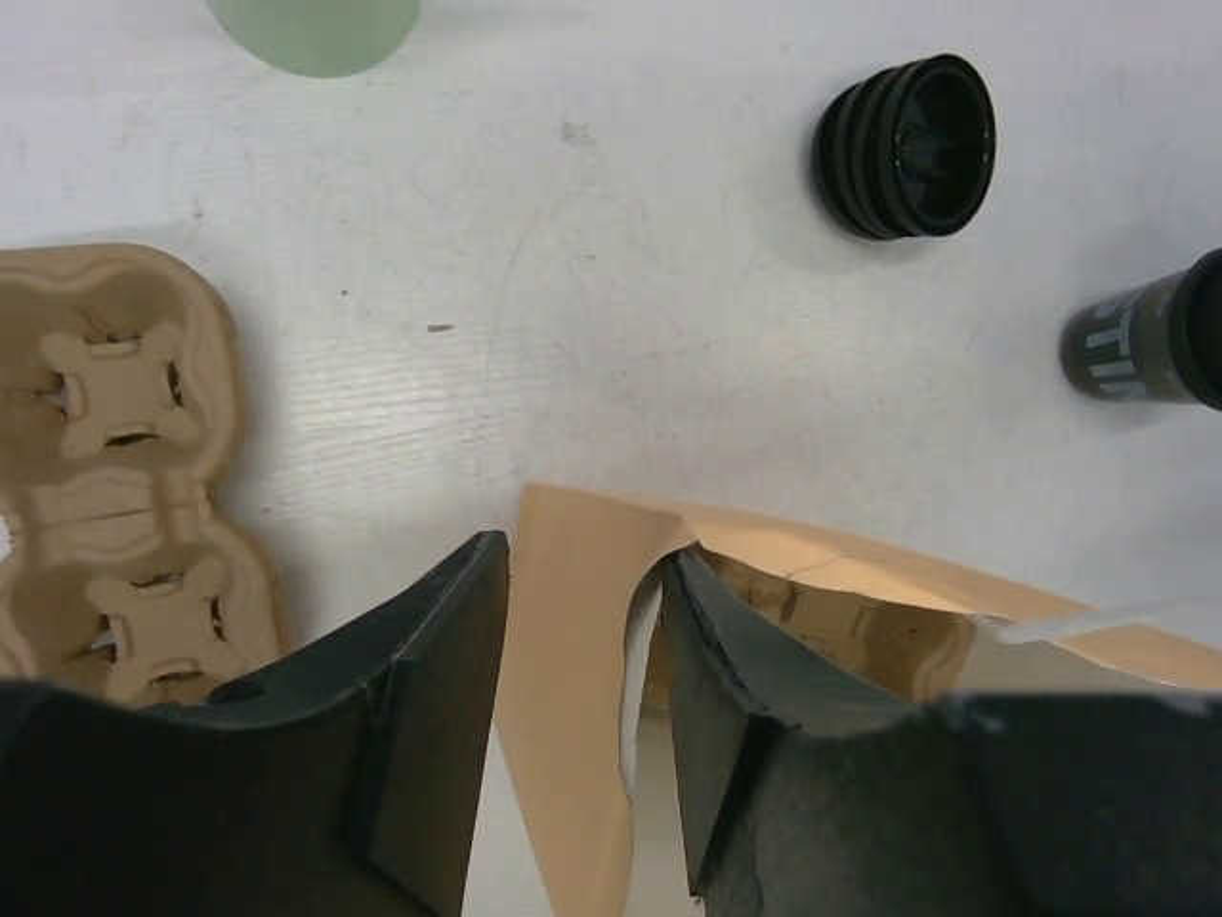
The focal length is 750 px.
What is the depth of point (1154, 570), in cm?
50.9
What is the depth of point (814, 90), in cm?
44.4
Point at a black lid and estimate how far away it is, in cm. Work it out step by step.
Position in the image: (905, 142)
Edge pixels: (813, 153), (994, 141)
Span in the image = sqrt((994 - 813)^2 + (153 - 141)^2) = 181 px
Real span: about 9.8 cm
Distance from the camera = focal length * real span / span in the image = 750 * 9.8 / 181 = 40.6 cm
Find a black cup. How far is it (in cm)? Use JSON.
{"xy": [1142, 344], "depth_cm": 42.1}
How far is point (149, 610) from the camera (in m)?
0.333
